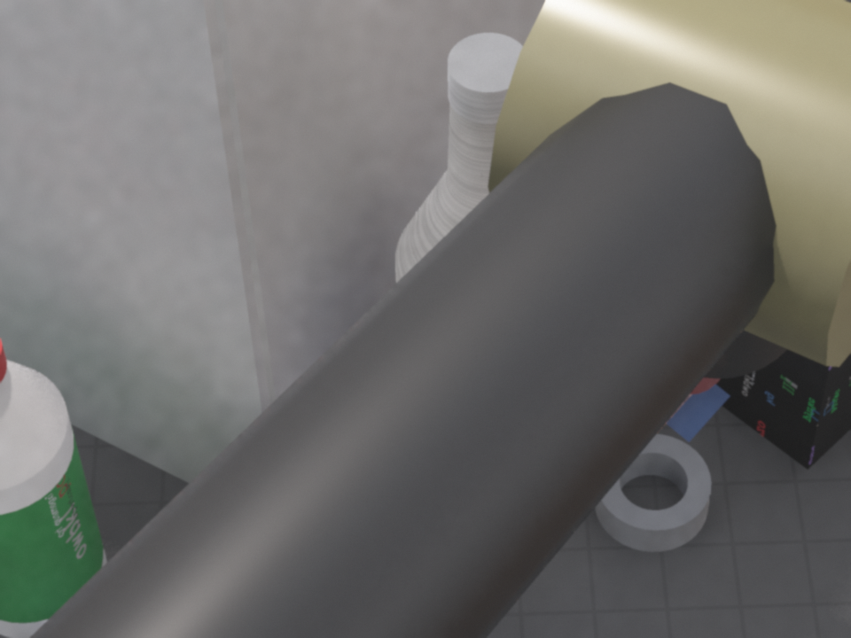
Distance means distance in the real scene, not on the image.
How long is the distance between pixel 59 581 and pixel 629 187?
0.487 m

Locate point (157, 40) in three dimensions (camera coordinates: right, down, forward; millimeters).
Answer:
(-97, -101, 801)

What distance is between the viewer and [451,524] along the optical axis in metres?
0.500

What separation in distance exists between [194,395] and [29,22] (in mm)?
217

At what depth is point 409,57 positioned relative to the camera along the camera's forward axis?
3.102ft

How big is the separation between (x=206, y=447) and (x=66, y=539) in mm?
88

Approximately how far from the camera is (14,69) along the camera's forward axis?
86.8 centimetres

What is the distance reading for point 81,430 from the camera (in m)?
1.080

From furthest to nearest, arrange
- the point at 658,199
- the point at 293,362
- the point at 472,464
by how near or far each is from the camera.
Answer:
the point at 293,362 > the point at 658,199 > the point at 472,464

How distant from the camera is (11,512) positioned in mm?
927

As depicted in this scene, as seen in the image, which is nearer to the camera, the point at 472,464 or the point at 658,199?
the point at 472,464

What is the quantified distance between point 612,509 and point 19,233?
297 mm

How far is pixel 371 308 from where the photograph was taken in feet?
1.840

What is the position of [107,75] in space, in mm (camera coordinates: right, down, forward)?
(-120, -92, 836)

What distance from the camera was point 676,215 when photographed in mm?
572

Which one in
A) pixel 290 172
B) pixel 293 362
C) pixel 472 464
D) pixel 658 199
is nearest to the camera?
pixel 472 464

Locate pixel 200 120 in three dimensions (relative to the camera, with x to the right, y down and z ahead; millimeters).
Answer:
(-84, -74, 824)

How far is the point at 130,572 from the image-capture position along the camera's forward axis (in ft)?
1.568

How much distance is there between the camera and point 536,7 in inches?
41.79

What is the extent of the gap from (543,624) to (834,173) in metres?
0.461

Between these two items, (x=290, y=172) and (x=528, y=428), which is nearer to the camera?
(x=528, y=428)

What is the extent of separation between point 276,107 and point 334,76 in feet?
0.149

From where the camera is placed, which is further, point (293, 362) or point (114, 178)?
point (293, 362)
